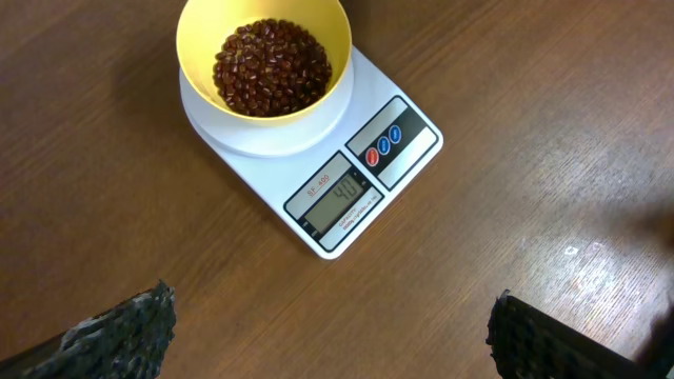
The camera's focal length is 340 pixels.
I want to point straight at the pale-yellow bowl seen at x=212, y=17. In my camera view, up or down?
up
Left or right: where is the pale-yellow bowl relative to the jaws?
left
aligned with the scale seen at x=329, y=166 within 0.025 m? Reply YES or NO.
NO
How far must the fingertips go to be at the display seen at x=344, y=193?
approx. 0.195 m
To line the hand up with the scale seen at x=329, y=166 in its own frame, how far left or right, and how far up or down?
0.007 m left; 0.036 m down
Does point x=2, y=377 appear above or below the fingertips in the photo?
below
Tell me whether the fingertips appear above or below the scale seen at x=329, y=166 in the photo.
below
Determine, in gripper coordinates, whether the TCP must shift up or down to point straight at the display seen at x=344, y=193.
down
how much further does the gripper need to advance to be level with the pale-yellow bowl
approx. 0.214 m
